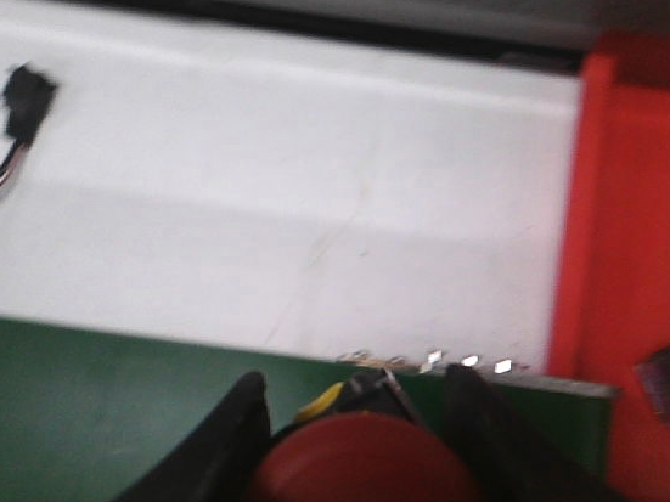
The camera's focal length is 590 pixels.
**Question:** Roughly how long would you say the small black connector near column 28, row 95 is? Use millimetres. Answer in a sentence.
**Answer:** The physical length of the small black connector near column 28, row 95 comes to roughly 36 millimetres.

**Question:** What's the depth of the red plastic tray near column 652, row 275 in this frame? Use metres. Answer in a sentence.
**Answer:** The camera is separated from the red plastic tray near column 652, row 275 by 0.302 metres.

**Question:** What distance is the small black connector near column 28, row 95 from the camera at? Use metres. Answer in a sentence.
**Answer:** The small black connector near column 28, row 95 sits 0.314 metres from the camera.

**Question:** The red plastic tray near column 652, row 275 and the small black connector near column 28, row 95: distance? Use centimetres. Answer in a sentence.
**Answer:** distance from the red plastic tray near column 652, row 275 to the small black connector near column 28, row 95 is roughly 33.4 centimetres

